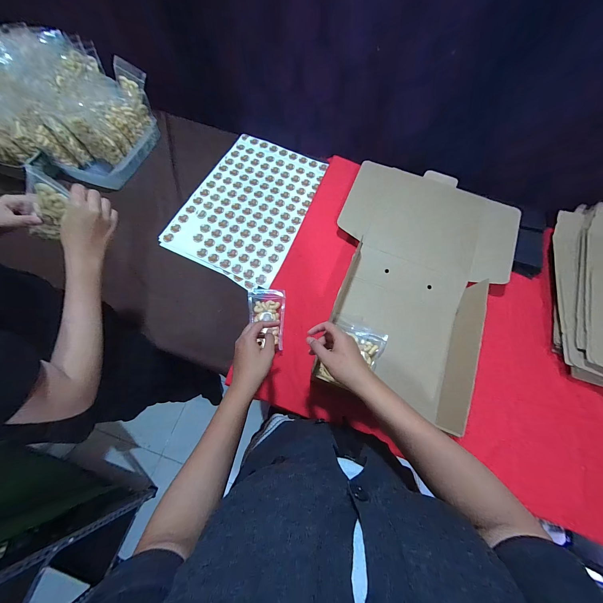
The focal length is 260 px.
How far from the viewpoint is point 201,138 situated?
0.965 meters

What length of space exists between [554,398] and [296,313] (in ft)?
2.265

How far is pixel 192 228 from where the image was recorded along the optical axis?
780mm

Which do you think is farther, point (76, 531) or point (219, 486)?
point (76, 531)

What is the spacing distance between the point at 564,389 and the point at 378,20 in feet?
3.251

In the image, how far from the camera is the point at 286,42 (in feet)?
2.124

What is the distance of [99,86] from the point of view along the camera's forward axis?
0.774m

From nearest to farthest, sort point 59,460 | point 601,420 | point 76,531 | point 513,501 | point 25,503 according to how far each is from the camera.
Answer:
point 513,501 → point 601,420 → point 76,531 → point 25,503 → point 59,460

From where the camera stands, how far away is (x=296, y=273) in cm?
73.6

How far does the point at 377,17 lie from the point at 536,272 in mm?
772

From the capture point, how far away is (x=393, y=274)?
71.8cm

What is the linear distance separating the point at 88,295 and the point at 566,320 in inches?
40.87

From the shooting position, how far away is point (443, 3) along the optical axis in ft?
1.732

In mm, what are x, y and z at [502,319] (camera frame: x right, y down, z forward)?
(555, 49, 706)

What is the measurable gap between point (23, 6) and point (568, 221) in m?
1.847

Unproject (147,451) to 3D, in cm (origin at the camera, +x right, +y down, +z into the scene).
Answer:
(-74.8, 72.6, 123.8)

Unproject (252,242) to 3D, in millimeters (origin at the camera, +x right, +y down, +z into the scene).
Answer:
(-147, -180, 775)

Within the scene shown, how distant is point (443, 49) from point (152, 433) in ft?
5.726

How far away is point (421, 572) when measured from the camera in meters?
0.196

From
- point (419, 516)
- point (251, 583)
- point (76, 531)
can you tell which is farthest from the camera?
point (76, 531)

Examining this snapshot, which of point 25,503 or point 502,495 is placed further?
point 25,503

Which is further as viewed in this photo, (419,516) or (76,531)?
(76,531)

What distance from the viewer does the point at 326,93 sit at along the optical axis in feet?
2.371
